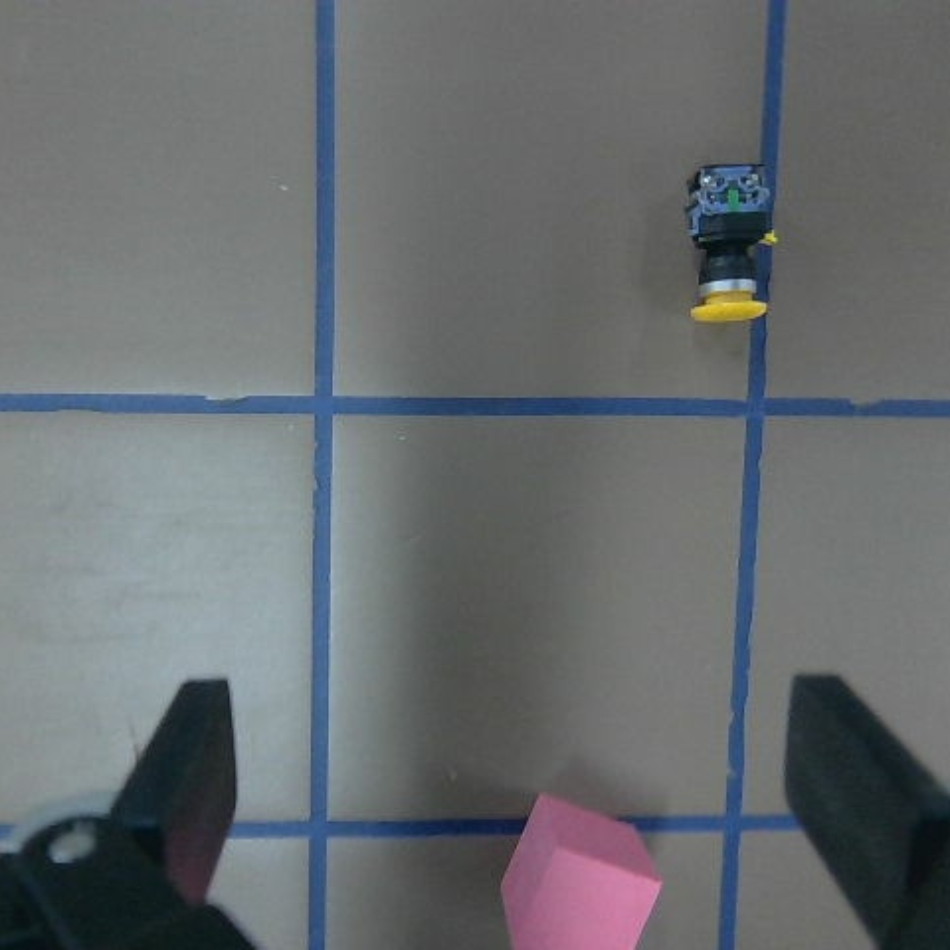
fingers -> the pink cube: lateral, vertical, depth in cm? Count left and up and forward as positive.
[-5.3, -22.9, 27.0]
